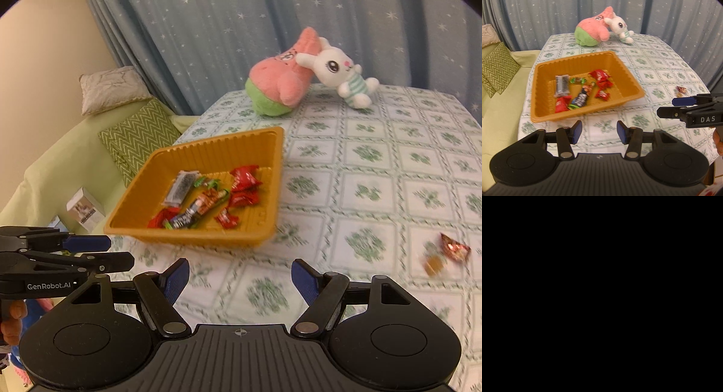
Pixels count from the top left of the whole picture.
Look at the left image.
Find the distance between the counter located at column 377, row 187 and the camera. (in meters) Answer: 0.286 m
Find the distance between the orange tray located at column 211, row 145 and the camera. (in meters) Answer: 0.392 m
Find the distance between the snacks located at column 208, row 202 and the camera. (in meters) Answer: 0.344 m
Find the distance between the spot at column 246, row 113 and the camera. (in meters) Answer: 0.563 m
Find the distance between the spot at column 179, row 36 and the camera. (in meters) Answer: 0.888 m
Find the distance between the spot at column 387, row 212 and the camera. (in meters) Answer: 0.256 m
